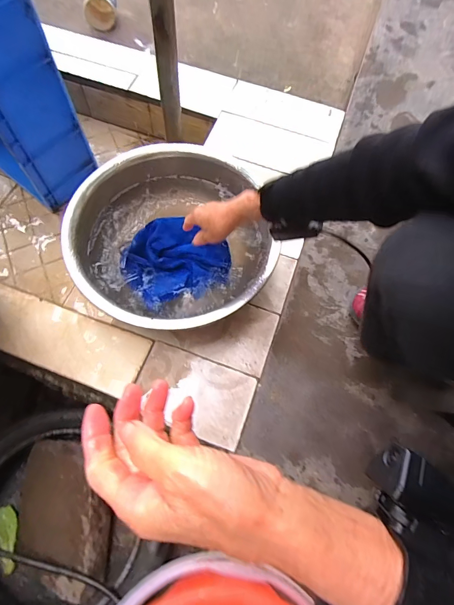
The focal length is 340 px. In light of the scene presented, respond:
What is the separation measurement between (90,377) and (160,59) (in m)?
0.581

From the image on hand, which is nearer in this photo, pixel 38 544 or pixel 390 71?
pixel 38 544

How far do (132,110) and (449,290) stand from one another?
0.902m

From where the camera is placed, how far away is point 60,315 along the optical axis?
2.058 feet

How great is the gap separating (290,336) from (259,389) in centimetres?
11.6

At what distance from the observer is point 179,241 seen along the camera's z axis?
649mm

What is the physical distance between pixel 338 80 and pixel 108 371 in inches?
45.99

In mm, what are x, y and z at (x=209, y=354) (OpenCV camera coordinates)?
(-31, 95, 624)

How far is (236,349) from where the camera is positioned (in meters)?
0.629

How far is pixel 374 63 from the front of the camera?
3.033 ft

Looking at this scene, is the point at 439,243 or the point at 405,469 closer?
the point at 405,469

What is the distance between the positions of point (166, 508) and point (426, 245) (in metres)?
0.255

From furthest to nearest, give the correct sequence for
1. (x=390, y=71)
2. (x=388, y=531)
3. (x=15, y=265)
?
(x=390, y=71) → (x=15, y=265) → (x=388, y=531)

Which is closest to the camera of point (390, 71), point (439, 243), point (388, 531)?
point (388, 531)

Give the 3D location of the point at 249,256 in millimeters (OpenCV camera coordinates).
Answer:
(41, -86, 635)

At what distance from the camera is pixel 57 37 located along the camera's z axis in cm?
86.7

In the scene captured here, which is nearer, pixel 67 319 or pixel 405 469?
pixel 405 469

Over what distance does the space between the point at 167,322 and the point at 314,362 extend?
0.288 m

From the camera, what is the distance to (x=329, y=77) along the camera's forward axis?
3.732 feet

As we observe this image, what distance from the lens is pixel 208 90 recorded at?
0.829 m

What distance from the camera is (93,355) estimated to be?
60.0 centimetres

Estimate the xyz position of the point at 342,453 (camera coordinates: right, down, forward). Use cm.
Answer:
(19.4, 25.5, 57.4)

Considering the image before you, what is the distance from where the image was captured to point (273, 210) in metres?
0.443
